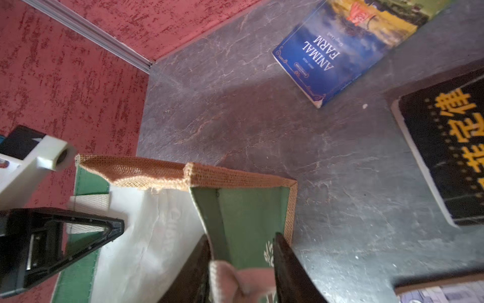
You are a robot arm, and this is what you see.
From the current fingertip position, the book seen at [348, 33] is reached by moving 18.0 cm to the right, 12.2 cm up and 27.1 cm forward.
